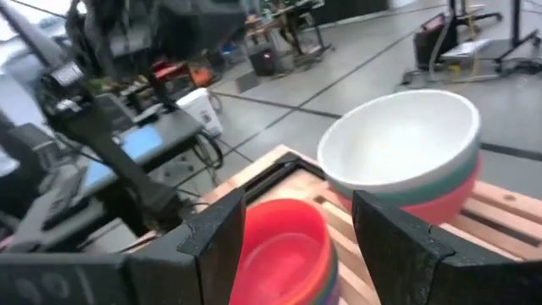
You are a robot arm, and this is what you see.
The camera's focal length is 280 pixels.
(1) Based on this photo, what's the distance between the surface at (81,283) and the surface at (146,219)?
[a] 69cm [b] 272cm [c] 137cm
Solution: [a] 69cm
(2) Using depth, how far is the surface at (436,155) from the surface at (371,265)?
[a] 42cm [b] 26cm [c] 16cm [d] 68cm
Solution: [b] 26cm
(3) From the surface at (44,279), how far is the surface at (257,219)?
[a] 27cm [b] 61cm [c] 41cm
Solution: [a] 27cm
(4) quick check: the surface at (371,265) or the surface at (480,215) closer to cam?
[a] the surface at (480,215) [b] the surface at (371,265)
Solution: [b] the surface at (371,265)
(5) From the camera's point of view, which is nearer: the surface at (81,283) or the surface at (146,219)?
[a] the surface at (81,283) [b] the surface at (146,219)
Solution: [a] the surface at (81,283)
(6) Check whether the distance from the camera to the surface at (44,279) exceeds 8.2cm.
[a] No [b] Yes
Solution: [a] No
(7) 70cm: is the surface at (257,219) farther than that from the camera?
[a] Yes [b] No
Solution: [b] No
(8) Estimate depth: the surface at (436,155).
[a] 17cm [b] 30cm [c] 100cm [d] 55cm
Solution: [b] 30cm
